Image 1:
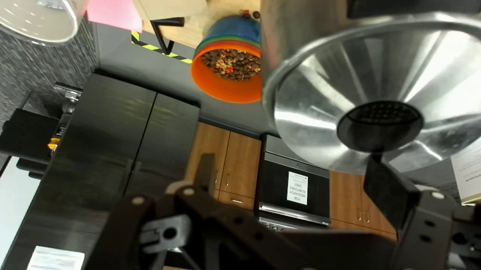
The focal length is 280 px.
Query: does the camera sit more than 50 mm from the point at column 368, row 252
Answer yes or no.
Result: yes
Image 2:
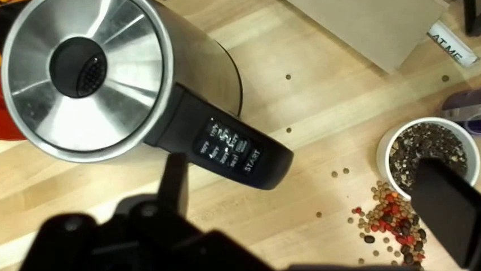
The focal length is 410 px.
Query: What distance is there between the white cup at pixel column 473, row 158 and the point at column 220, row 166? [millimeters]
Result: 278 mm
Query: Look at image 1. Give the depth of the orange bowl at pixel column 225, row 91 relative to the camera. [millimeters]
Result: 452 mm
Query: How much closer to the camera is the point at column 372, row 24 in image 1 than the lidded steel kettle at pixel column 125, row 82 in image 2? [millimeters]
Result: 149 mm
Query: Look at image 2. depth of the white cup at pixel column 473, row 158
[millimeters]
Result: 407 mm
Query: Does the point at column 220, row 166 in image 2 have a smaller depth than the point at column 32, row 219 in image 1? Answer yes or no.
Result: yes
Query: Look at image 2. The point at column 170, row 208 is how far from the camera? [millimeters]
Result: 119 mm
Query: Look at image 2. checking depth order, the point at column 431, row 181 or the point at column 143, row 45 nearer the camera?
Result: the point at column 431, row 181
